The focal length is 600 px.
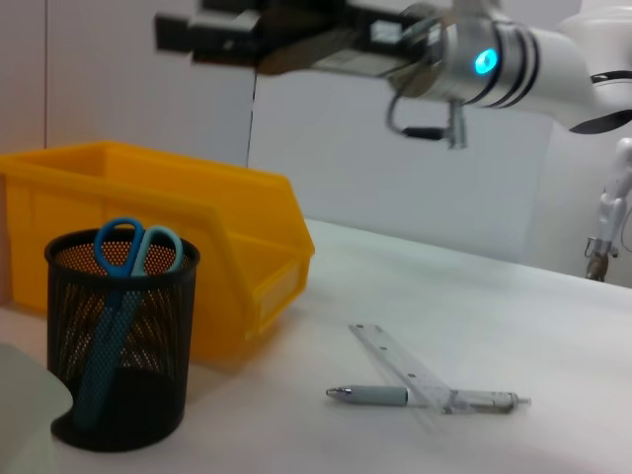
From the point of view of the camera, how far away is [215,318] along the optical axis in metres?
0.421

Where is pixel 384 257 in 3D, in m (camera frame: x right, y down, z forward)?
(0.095, 0.023, 0.750)

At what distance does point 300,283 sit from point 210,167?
131 millimetres

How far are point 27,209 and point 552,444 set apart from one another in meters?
0.404

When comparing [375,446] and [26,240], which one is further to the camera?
[26,240]

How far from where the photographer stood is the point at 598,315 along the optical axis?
25.73 inches

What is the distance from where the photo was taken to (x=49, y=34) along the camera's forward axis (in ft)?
1.550

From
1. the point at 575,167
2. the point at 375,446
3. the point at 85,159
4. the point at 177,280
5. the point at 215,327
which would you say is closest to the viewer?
the point at 177,280

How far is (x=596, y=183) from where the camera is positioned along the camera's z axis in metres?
2.290

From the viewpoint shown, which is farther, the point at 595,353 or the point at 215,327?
the point at 595,353

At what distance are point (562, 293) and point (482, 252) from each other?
13.9 centimetres

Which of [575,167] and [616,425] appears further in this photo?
[575,167]

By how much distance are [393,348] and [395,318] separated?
0.079 meters

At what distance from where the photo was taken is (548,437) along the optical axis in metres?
0.407

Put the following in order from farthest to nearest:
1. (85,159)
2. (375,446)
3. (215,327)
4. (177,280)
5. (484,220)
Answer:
(484,220) → (85,159) → (215,327) → (375,446) → (177,280)

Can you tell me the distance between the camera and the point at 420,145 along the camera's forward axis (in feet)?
2.654

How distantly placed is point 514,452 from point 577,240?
2185 millimetres

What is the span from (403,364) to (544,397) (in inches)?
4.32

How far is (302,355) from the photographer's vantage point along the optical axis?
472 millimetres

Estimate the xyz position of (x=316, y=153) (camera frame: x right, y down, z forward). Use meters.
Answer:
(0.011, -0.121, 0.849)

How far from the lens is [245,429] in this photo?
370 mm

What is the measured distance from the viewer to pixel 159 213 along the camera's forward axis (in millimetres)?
412

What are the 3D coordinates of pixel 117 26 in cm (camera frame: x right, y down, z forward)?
(-17.2, -19.2, 54.5)
